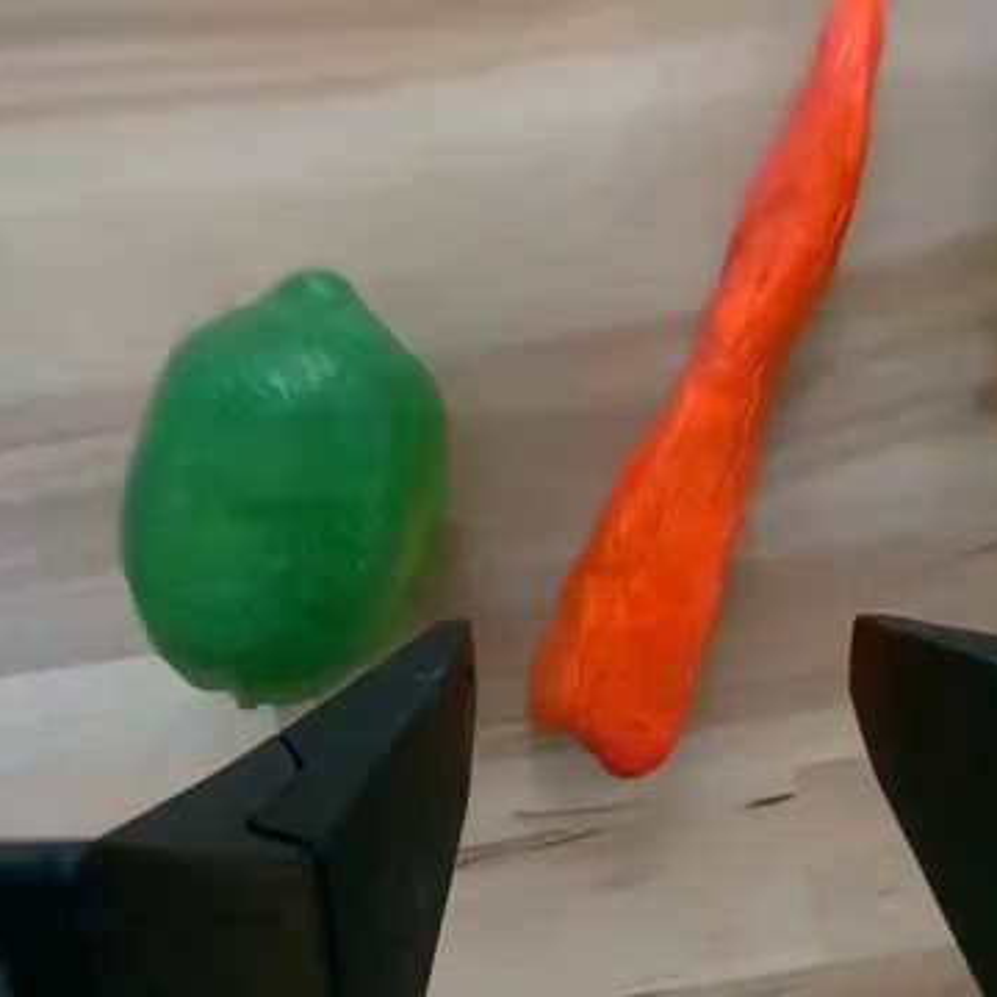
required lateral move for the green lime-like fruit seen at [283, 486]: left
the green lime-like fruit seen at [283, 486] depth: 13.1 cm
